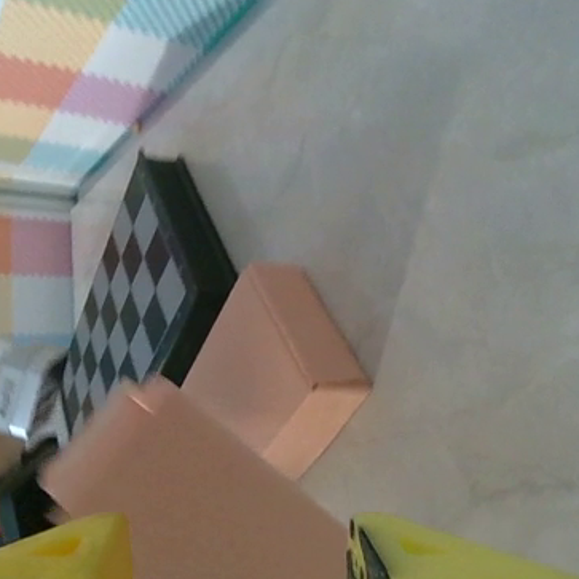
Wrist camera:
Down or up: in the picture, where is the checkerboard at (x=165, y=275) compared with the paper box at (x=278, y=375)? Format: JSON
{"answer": "up"}

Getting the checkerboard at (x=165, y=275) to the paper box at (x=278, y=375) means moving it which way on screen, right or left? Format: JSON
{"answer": "right"}

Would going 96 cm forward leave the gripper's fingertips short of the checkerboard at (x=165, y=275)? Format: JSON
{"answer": false}

